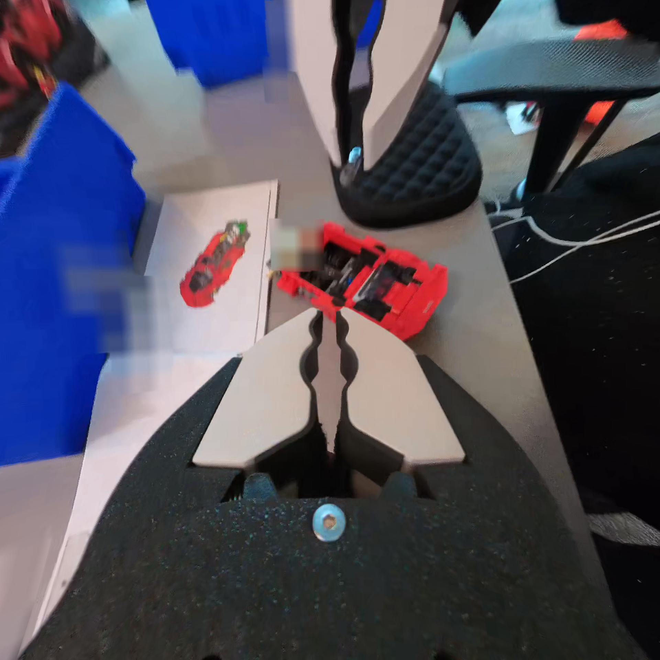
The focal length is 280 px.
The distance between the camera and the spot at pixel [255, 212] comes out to 273 millimetres.
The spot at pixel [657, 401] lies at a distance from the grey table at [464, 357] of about 112 millimetres.
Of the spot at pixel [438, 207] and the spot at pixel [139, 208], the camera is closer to the spot at pixel [438, 207].
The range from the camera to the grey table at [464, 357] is 191 millimetres.
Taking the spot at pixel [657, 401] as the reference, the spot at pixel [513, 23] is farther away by 1240 millimetres.
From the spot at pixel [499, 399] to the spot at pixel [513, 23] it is 2181 millimetres.
